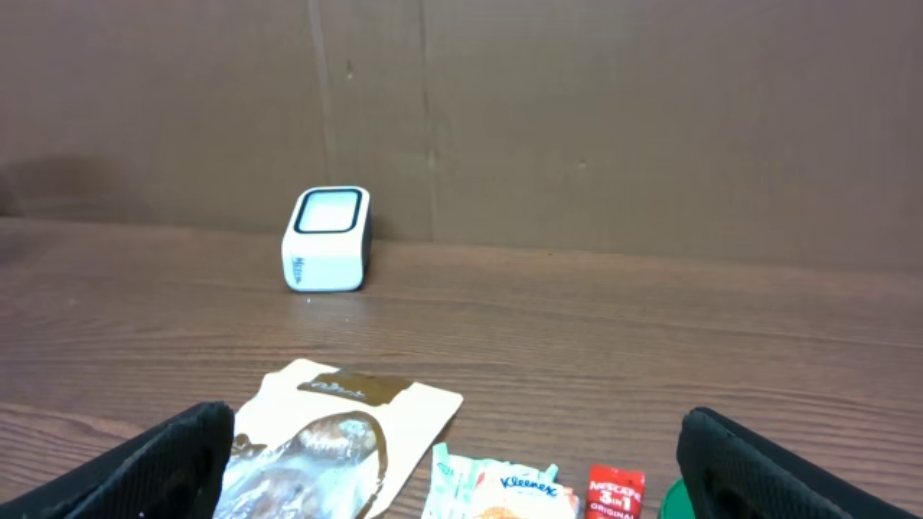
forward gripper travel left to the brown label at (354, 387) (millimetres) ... 230
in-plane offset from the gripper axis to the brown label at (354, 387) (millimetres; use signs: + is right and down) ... -86, 182
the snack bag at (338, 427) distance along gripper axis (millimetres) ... 187
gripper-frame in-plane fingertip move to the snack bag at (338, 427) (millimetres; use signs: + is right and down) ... -89, 184
